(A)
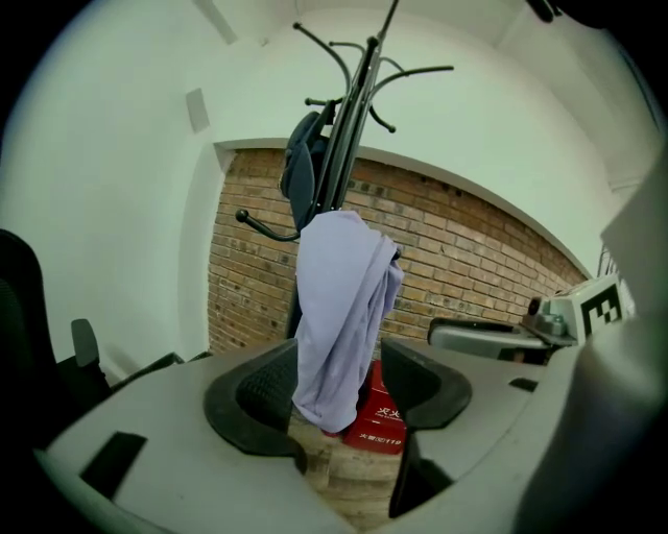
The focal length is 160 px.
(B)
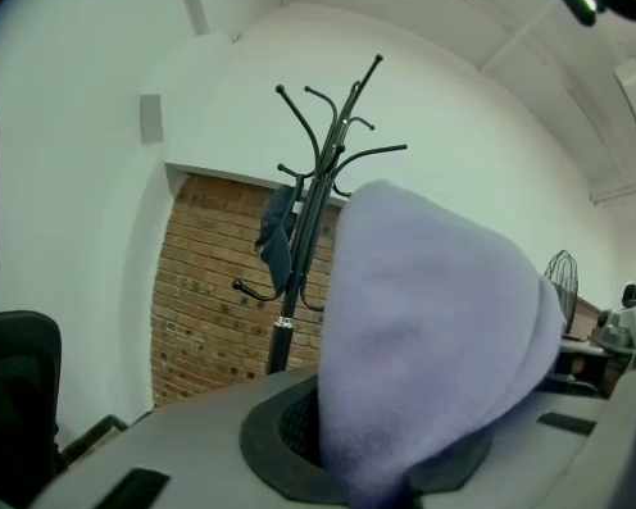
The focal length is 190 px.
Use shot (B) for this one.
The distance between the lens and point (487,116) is 82.2 centimetres.
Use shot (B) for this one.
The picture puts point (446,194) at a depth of 78.0 centimetres.
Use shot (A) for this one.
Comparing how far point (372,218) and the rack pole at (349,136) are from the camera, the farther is point (372,218).
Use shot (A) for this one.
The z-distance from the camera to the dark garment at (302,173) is 22.5 centimetres.
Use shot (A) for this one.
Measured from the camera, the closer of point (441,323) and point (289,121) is point (441,323).
